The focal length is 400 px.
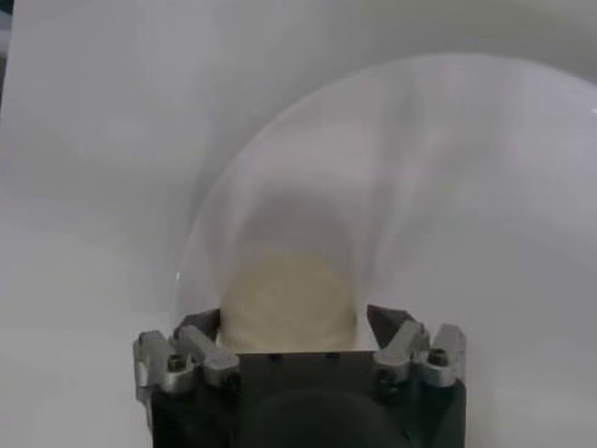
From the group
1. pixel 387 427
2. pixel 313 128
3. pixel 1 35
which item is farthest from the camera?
pixel 1 35

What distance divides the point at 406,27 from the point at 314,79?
0.065 meters

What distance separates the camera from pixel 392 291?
25.0 centimetres

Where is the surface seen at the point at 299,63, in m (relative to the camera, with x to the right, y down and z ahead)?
(0.001, -0.101, 0.254)

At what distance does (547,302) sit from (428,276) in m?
0.073

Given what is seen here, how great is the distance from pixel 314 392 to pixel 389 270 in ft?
0.418

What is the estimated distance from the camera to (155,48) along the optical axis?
0.257 meters

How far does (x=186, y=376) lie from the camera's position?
0.145 meters

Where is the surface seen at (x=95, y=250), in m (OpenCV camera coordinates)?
(-0.133, 0.017, 0.257)

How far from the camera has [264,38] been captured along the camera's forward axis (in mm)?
255

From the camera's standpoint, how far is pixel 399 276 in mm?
249

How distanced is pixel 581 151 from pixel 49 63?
0.335 meters

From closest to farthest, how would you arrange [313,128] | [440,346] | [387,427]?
[387,427]
[440,346]
[313,128]

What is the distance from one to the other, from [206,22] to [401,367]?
23.3 centimetres

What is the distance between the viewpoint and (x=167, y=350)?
16.3 centimetres

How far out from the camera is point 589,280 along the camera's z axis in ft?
0.798

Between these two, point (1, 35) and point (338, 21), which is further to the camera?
point (1, 35)

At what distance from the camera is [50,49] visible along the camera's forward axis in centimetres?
25.9

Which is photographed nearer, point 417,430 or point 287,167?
point 417,430

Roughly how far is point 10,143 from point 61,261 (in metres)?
0.086

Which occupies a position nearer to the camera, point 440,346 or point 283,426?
point 283,426

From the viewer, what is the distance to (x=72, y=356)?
257 mm

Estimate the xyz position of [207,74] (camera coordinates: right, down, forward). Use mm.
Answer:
(-59, -95, 256)
